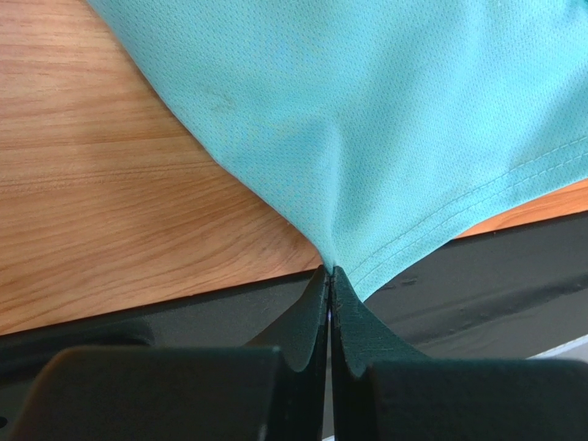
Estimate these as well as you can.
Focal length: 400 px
I want to know how far pixel (411,44) is from the camera.
1) 14 cm
2) 4 cm
3) 2 cm
4) 7 cm
1
Depth to pixel (68,203), please.
1) 6 cm
2) 13 cm
3) 27 cm
2
How far does pixel (275,176) lie from the point of view of this shot?
1) 14 cm
2) 22 cm
3) 9 cm
1
Give me the direct distance from pixel (455,246) to pixel (411,44).
1) 4 cm
2) 7 cm
3) 10 cm
4) 17 cm
3
What's the camera's distance to pixel (401,109)?
1) 7 cm
2) 15 cm
3) 10 cm
2
How much distance lies between pixel (275,176) and pixel (443,135), point to point?
1) 2 cm
2) 4 cm
3) 7 cm
4) 15 cm
3
